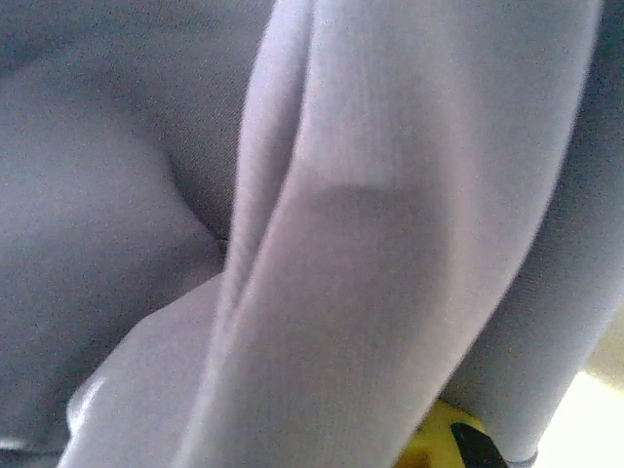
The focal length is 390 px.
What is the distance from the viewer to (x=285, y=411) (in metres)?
0.056

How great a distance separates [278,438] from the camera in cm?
5.5

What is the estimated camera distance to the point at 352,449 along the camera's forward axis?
0.058 metres

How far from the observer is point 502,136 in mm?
63

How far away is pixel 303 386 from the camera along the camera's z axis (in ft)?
0.184

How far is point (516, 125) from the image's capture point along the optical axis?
6.3 centimetres

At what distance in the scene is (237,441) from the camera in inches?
2.17
